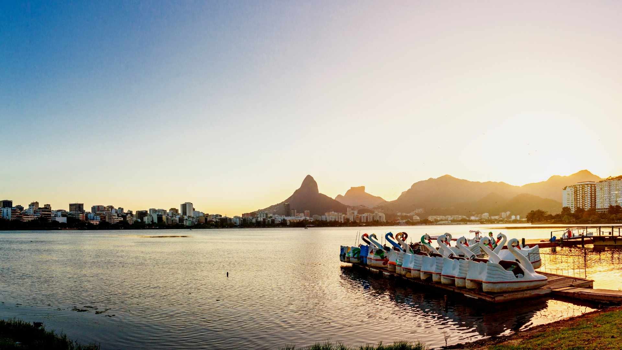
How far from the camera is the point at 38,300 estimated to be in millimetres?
27562

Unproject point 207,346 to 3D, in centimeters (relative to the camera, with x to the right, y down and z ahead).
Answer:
(-450, 746, 1742)

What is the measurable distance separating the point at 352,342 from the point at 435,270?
555 inches

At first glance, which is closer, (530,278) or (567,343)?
(567,343)

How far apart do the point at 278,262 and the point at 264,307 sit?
29644 mm

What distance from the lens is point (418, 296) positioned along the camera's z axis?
27672 millimetres

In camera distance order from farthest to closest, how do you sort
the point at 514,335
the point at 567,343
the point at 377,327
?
the point at 377,327 → the point at 514,335 → the point at 567,343

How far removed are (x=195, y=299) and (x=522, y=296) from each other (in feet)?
68.5

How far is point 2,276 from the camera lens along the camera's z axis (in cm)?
3997

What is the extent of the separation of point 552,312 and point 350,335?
34.8ft

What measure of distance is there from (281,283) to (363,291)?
806 centimetres

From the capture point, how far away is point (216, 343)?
701 inches

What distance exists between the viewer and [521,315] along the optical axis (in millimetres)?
20375

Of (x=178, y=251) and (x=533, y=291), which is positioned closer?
(x=533, y=291)

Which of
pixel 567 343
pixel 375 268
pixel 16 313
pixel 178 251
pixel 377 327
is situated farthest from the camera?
pixel 178 251

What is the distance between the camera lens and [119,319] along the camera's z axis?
22312mm

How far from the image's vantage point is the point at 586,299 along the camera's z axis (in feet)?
71.0

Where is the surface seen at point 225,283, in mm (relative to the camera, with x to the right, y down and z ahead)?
(-7608, 9593, 35500)

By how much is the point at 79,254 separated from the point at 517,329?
69.6m

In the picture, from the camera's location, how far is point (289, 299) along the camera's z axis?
27641 millimetres

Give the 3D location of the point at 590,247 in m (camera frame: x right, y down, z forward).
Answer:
(42.55, 10.96, 60.81)

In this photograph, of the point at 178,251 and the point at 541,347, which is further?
the point at 178,251

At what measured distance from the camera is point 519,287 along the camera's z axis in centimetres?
2380
